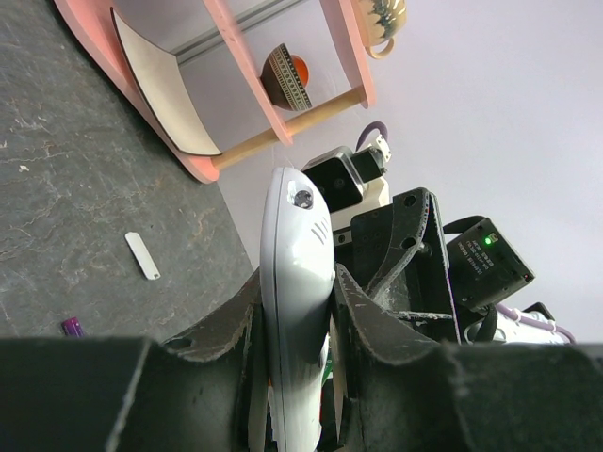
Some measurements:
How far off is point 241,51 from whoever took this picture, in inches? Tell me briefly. The camera sees point 241,51 at a depth of 21.0 in.
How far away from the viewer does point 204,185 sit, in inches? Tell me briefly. Point 204,185 has a depth from the camera of 28.8 in.
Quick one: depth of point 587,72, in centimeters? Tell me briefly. The camera sees point 587,72 at a depth of 74.8 cm.
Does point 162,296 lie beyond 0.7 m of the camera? No.
